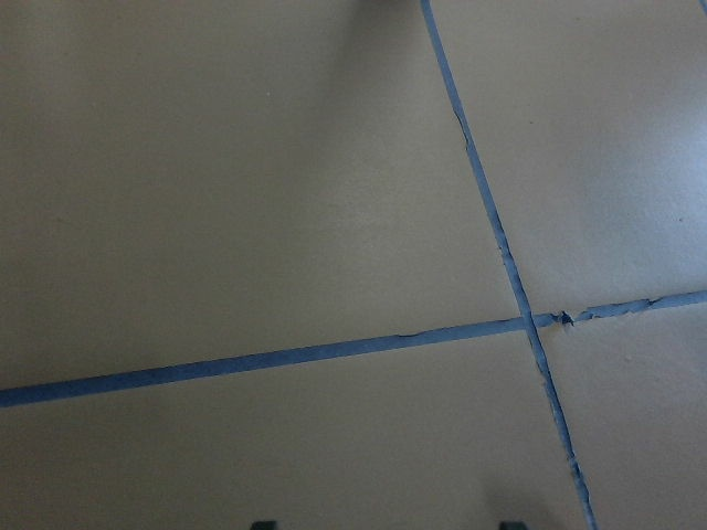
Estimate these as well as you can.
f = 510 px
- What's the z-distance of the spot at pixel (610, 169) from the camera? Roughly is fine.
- 489 mm.
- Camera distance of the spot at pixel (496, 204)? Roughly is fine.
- 437 mm.
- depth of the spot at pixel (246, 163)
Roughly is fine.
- 389 mm.
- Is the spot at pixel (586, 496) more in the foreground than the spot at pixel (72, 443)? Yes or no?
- No.
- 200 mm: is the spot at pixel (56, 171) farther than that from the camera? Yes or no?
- Yes.
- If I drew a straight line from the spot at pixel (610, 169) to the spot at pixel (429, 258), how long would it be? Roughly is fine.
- 223 mm.
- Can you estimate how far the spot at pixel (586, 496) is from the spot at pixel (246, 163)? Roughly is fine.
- 345 mm.
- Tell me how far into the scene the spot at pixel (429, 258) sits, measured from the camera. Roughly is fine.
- 400 mm.
